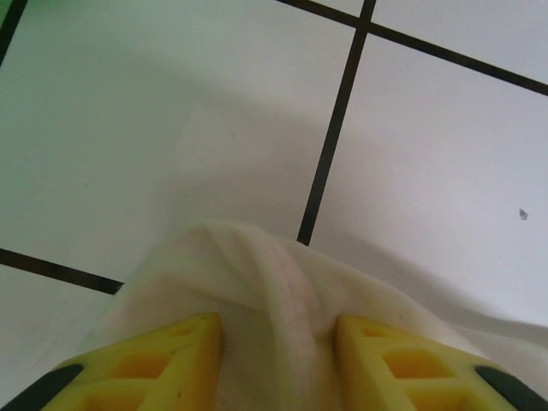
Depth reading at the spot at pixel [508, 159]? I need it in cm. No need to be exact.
11
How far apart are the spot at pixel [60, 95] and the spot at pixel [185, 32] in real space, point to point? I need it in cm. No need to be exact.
4
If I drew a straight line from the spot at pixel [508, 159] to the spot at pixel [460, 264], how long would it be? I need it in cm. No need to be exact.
4
